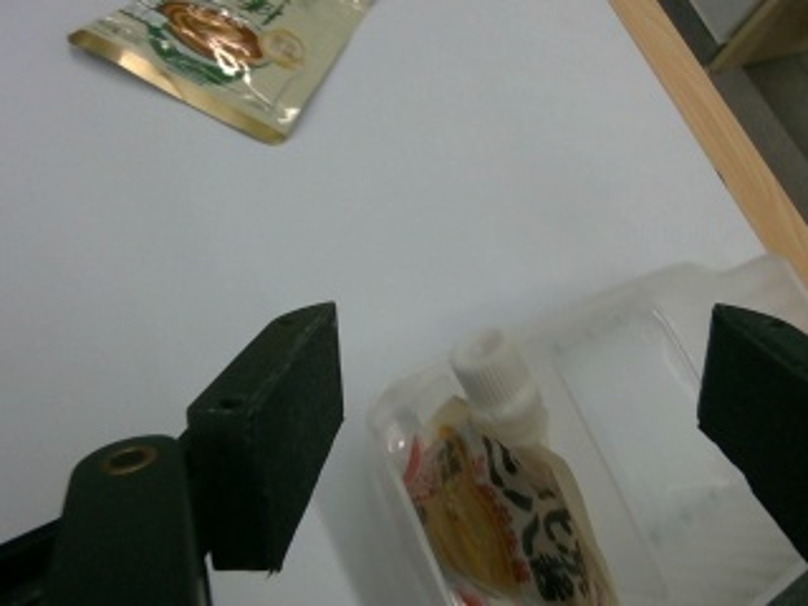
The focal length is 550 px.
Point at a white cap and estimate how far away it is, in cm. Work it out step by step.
Position in the image: (488, 362)
Edge pixels: (469, 403), (532, 377)
Apparent span = sqrt((532 - 469)^2 + (403 - 377)^2) = 68 px
Real span: about 1.7 cm
Distance from the camera = focal length * real span / apparent span = 550 * 1.7 / 68 = 13.8 cm
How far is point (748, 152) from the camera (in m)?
0.487
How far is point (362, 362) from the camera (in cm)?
29.1
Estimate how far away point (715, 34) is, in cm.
144.9
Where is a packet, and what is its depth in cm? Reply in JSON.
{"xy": [238, 56], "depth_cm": 32.2}
